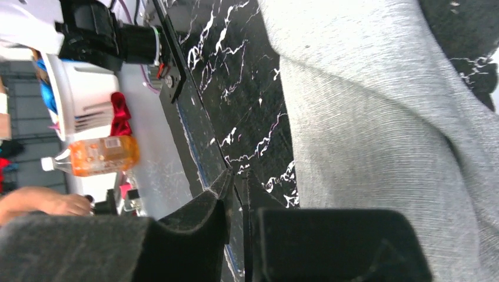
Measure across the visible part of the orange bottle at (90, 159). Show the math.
True size ≈ 8.5 cm
Edges: (87, 140), (93, 174)
Size in pixels = sqrt((93 - 87)^2 + (174 - 140)^2) = 35 px
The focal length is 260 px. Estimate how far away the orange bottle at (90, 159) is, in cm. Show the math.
Depth = focal length * true size / size in pixels = 260 * 8.5 / 35 = 63.1 cm
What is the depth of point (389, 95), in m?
0.108
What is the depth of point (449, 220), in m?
0.104
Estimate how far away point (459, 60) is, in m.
0.123
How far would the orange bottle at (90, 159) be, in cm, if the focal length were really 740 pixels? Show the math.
Depth = focal length * true size / size in pixels = 740 * 8.5 / 35 = 179.7 cm
